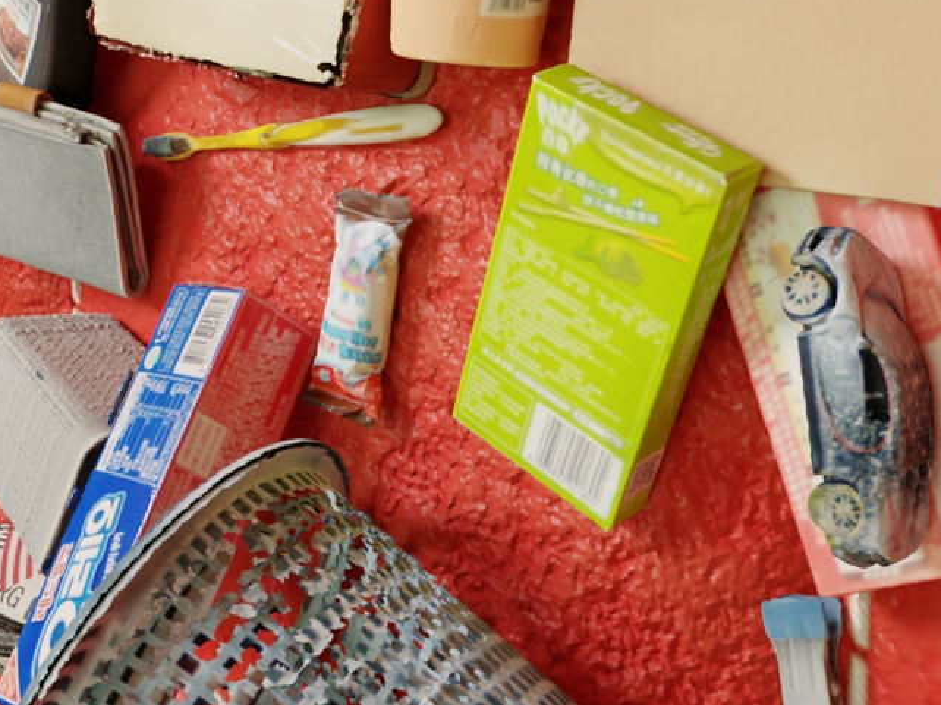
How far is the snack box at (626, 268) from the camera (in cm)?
49.6
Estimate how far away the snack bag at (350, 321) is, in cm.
59.9
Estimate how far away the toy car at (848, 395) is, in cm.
41.1
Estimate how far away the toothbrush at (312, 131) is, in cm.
63.1
